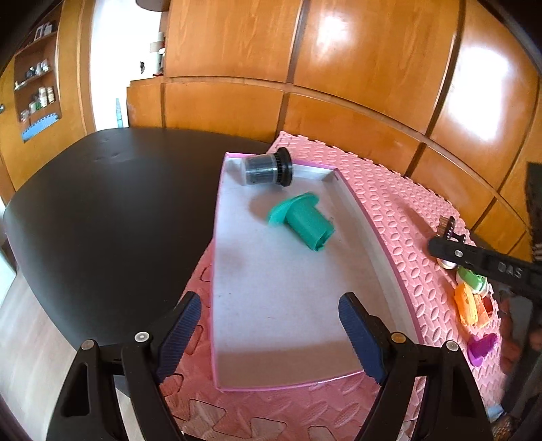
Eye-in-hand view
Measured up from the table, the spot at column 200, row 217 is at 0.00 metres.
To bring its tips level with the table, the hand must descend 0.07 metres.
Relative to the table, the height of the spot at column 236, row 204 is 0.03 metres.
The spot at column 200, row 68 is 0.19 metres above the table.
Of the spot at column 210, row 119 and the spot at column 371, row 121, the spot at column 210, row 119 is lower.
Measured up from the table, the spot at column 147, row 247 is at 0.00 metres.
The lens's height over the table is 0.19 metres.
